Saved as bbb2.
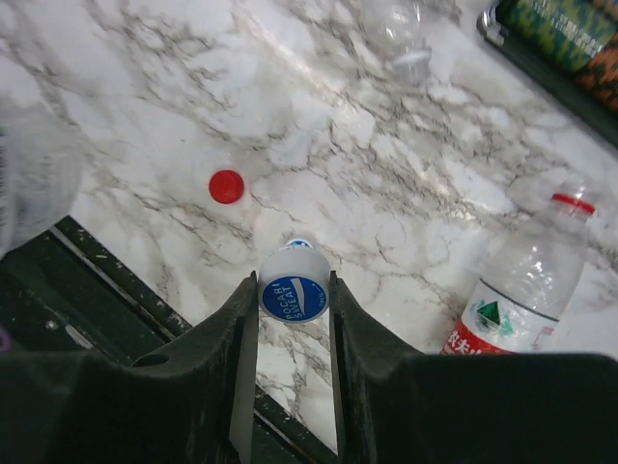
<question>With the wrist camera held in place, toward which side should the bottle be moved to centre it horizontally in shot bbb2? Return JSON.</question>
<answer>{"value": "left"}</answer>
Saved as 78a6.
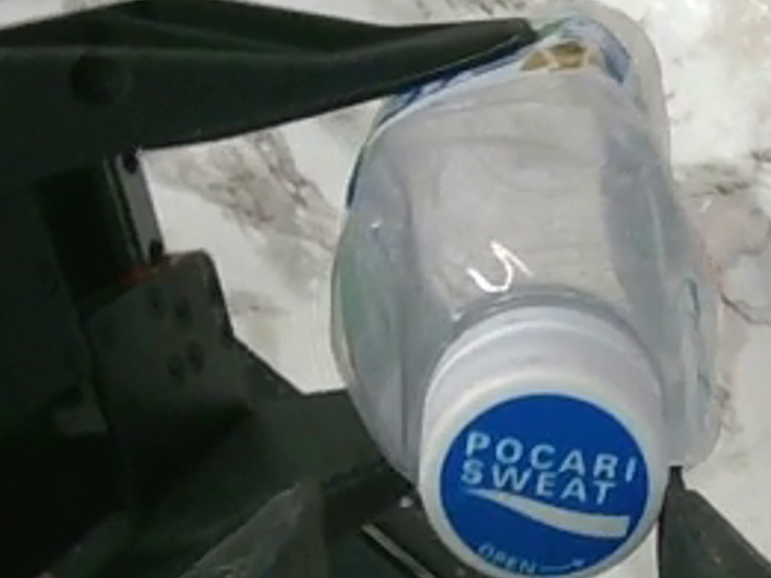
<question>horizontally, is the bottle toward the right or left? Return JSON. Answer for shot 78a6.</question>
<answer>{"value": "right"}</answer>
